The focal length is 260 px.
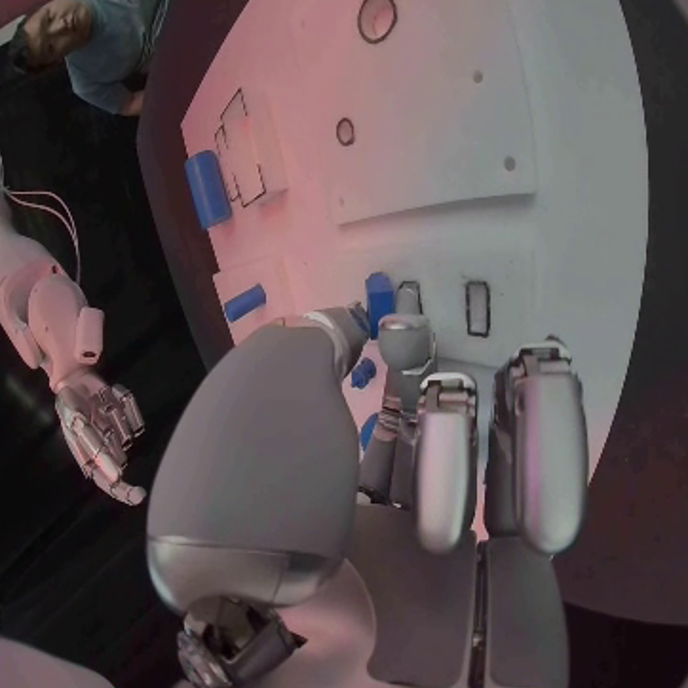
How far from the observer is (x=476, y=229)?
10.6 cm

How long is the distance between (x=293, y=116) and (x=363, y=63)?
0.201ft

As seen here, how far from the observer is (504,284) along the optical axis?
102 mm

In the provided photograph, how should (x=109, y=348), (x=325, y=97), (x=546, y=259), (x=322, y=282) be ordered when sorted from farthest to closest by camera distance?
(x=109, y=348) → (x=322, y=282) → (x=325, y=97) → (x=546, y=259)

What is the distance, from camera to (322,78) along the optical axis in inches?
4.63

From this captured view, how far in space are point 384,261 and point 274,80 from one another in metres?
0.129

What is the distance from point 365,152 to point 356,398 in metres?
0.153

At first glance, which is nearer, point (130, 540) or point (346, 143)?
point (346, 143)

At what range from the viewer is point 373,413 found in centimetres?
21.1

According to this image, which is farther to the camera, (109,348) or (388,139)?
(109,348)

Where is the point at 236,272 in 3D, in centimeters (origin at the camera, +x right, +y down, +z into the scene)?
(-10.9, -5.9, 24.5)

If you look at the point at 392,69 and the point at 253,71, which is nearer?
the point at 392,69

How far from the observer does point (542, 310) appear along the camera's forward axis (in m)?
0.099

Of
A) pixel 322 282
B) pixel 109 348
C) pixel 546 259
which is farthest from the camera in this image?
pixel 109 348

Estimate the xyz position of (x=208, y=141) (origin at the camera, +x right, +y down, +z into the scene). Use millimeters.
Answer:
(-138, -167, 212)

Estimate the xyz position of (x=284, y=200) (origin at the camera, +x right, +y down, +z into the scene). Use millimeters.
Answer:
(-45, -87, 181)

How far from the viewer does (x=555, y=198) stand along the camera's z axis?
79 mm

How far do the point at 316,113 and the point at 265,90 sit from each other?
59mm

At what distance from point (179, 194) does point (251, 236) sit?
0.206 m

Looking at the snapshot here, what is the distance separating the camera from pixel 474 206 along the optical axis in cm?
10.3

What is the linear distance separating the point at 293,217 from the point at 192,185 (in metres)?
0.116

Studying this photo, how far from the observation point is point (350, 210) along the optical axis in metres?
0.139

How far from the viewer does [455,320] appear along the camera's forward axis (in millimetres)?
125
